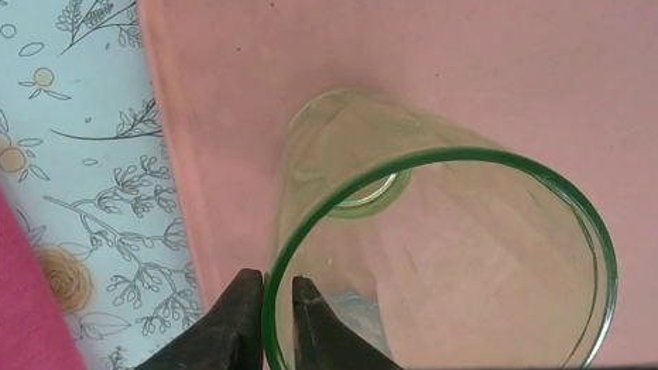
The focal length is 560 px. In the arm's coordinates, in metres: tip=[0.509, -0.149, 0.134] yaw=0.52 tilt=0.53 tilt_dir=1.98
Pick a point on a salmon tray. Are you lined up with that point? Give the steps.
Salmon tray: at (616, 16)
Where the gripper would land: (276, 284)
Gap right in the picture ≈ 0.156 m
Gap up in the picture ≈ 0.066 m
Picture right, in the arm's axes = (cos(yaw), sin(yaw)) = (cos(0.52), sin(0.52)) = (0.868, 0.497)
Picture up, in the arm's axes = (-sin(yaw), cos(yaw)) = (-0.497, 0.868)
Move = gap right · picture right + gap up · picture up = 0.156 · (0.868, 0.497) + 0.066 · (-0.497, 0.868) = (0.103, 0.135) m
New position = tip + move = (0.509, -0.149) + (0.103, 0.135) = (0.612, -0.014) m
Length of the move = √(0.103² + 0.135²) = 0.170 m
Lined up (within 0.02 m)? 0.170 ≥ 0.02, so no
